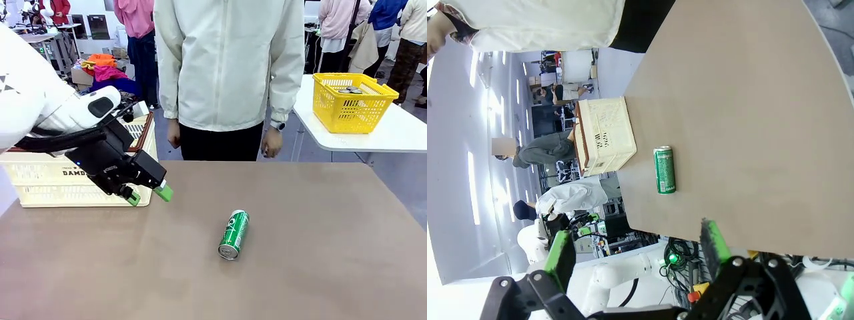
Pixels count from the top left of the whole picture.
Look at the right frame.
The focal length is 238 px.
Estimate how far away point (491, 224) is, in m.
3.309
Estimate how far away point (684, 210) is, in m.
0.662
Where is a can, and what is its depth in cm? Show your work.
Pixel: (664, 170)
Edges: (662, 146), (667, 194)
Size in pixels = √((667 - 662)² + (194 - 146)²) = 48 px
Physical size ≈ 13.9 cm
Distance = focal length × physical size / size in pixels = 238 × 13.9 / 48 = 68.9 cm
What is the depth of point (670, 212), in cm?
75.5
